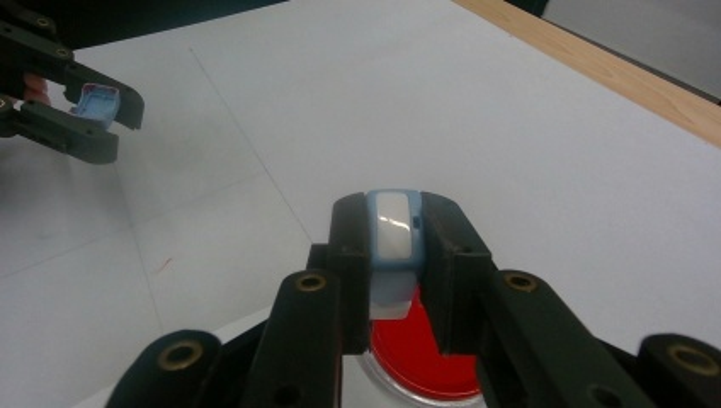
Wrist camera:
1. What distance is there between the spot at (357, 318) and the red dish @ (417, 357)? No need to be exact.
10cm
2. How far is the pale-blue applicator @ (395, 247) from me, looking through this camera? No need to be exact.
9cm
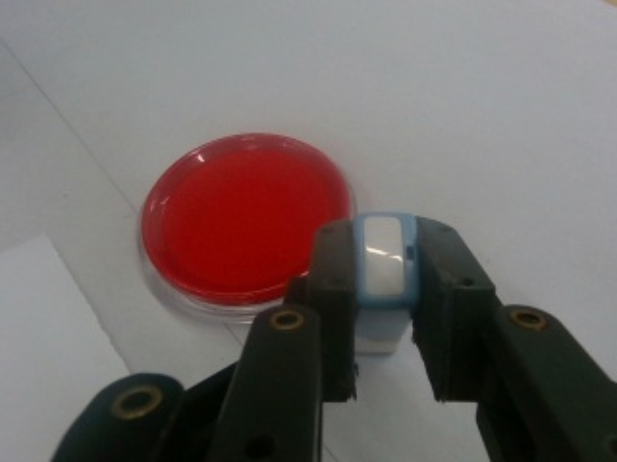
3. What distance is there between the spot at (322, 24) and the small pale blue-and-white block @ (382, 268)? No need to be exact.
20cm
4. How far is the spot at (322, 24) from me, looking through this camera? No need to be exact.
25cm
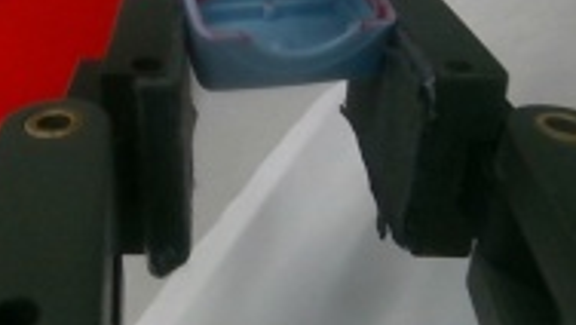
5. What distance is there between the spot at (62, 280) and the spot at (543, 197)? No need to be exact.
4cm
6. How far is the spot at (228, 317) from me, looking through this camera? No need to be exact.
13cm
